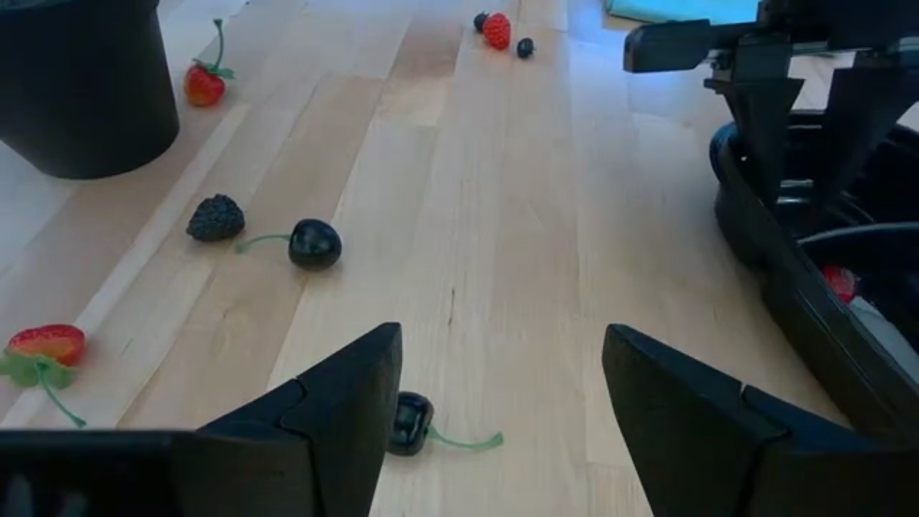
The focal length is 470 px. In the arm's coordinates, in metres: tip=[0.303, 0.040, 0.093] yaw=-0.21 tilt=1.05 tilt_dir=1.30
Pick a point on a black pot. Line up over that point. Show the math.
Black pot: pixel (88, 101)
Spot straight below the gripper: (465, 470)
Error right in the picture ≈ -0.189 m
Error up in the picture ≈ 0.146 m
Picture right, in the arm's axes = (cos(yaw), sin(yaw)) = (cos(-0.21), sin(-0.21)) = (0.978, -0.208)
Picture up, in the arm's axes = (-sin(yaw), cos(yaw)) = (0.208, 0.978)
Move = error right · picture right + error up · picture up = -0.189 · (0.978, -0.208) + 0.146 · (0.208, 0.978) = (-0.154, 0.182) m
Goal = tip + move = (0.303, 0.040) + (-0.154, 0.182) = (0.149, 0.222) m
Distance to move = √((-0.154)² + 0.182²) = 0.238 m
Already lined up (within 0.02 m)? 0.238 ≥ 0.02, so no
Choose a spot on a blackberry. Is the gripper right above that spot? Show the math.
Blackberry: pixel (218, 220)
Spot straight below the gripper: (465, 470)
Error right in the picture ≈ -0.126 m
Error up in the picture ≈ 0.109 m
Picture right, in the arm's axes = (cos(yaw), sin(yaw)) = (cos(-0.21), sin(-0.21)) = (0.978, -0.208)
Picture up, in the arm's axes = (-sin(yaw), cos(yaw)) = (0.208, 0.978)
Move = error right · picture right + error up · picture up = -0.126 · (0.978, -0.208) + 0.109 · (0.208, 0.978) = (-0.101, 0.133) m
Goal = tip + move = (0.303, 0.040) + (-0.101, 0.133) = (0.202, 0.173) m
Distance to move = √((-0.101)² + 0.133²) = 0.167 m
Lined up (within 0.02 m)? 0.167 ≥ 0.02, so no
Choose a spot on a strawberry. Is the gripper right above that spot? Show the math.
Strawberry: pixel (206, 86)
Spot straight below the gripper: (465, 470)
Error right in the picture ≈ -0.171 m
Error up in the picture ≈ 0.222 m
Picture right, in the arm's axes = (cos(yaw), sin(yaw)) = (cos(-0.21), sin(-0.21)) = (0.978, -0.208)
Picture up, in the arm's axes = (-sin(yaw), cos(yaw)) = (0.208, 0.978)
Move = error right · picture right + error up · picture up = -0.171 · (0.978, -0.208) + 0.222 · (0.208, 0.978) = (-0.121, 0.253) m
Goal = tip + move = (0.303, 0.040) + (-0.121, 0.253) = (0.182, 0.293) m
Distance to move = √((-0.121)² + 0.253²) = 0.280 m
Lined up (within 0.02 m)? 0.280 ≥ 0.02, so no
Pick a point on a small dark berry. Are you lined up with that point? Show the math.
Small dark berry: pixel (524, 45)
Spot straight below the gripper: (465, 470)
Error right in the picture ≈ 0.048 m
Error up in the picture ≈ 0.328 m
Picture right, in the arm's axes = (cos(yaw), sin(yaw)) = (cos(-0.21), sin(-0.21)) = (0.978, -0.208)
Picture up, in the arm's axes = (-sin(yaw), cos(yaw)) = (0.208, 0.978)
Move = error right · picture right + error up · picture up = 0.048 · (0.978, -0.208) + 0.328 · (0.208, 0.978) = (0.115, 0.311) m
Goal = tip + move = (0.303, 0.040) + (0.115, 0.311) = (0.418, 0.351) m
Distance to move = √(0.115² + 0.311²) = 0.332 m
Lined up (within 0.02 m)? 0.332 ≥ 0.02, so no
